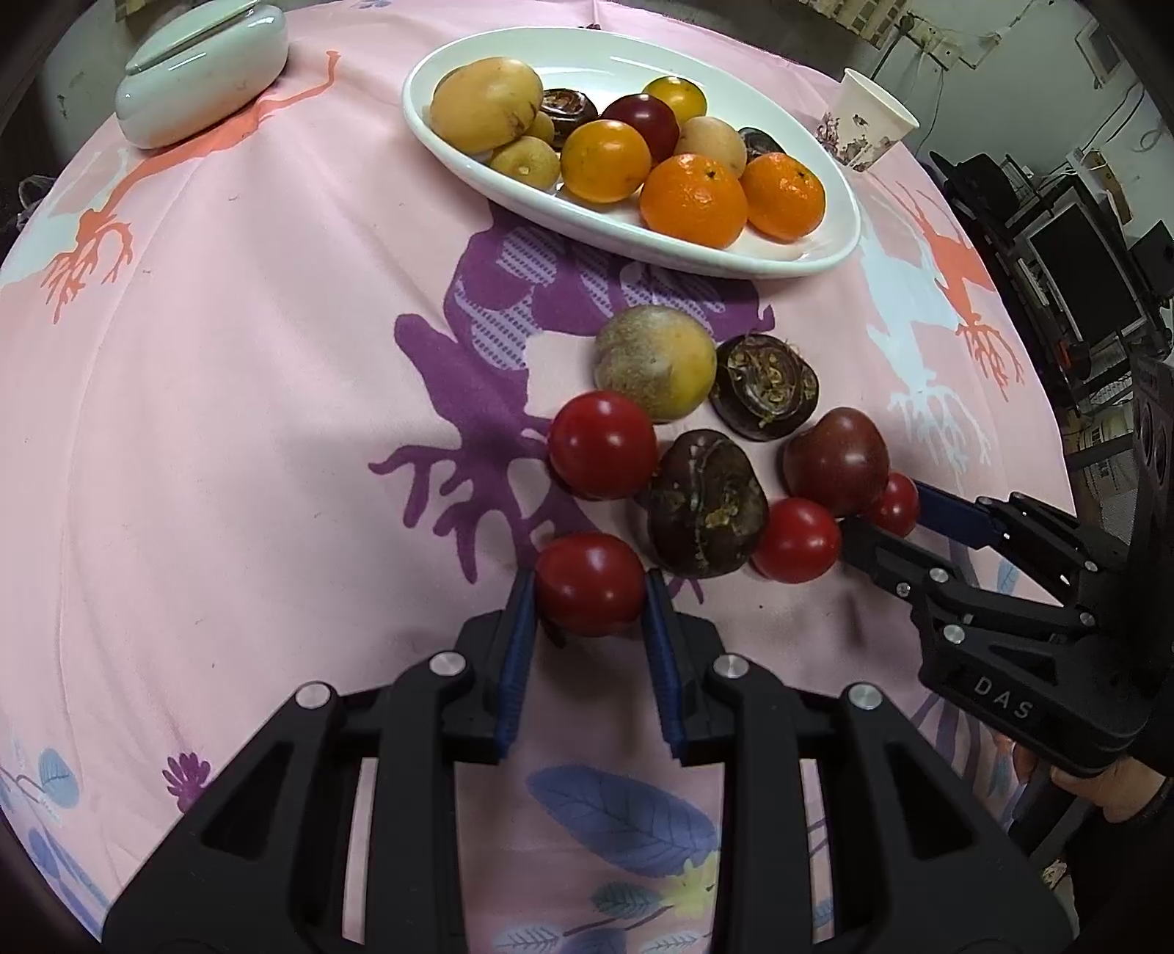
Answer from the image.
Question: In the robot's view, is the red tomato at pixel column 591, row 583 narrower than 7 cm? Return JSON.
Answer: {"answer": true}

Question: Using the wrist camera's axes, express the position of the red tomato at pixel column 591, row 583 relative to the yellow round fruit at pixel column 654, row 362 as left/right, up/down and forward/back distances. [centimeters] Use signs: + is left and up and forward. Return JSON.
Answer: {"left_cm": 1.9, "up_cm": -5.9, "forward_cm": -2.2}

